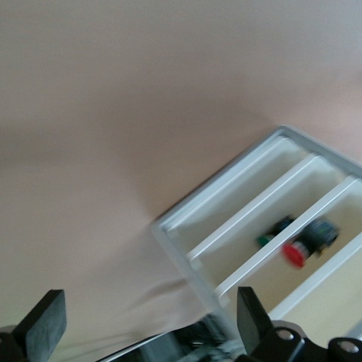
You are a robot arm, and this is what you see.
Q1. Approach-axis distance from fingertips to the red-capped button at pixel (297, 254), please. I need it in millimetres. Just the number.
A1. 233

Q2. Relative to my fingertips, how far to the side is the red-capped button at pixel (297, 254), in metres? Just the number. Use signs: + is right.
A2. 0.184

